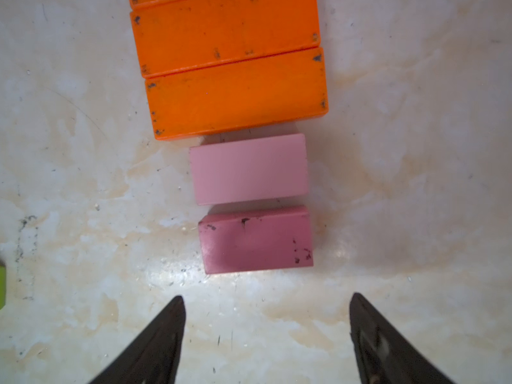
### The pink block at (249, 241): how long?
Around 60 millimetres, longest side.

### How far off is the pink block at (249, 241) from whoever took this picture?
Looks like 117 millimetres.

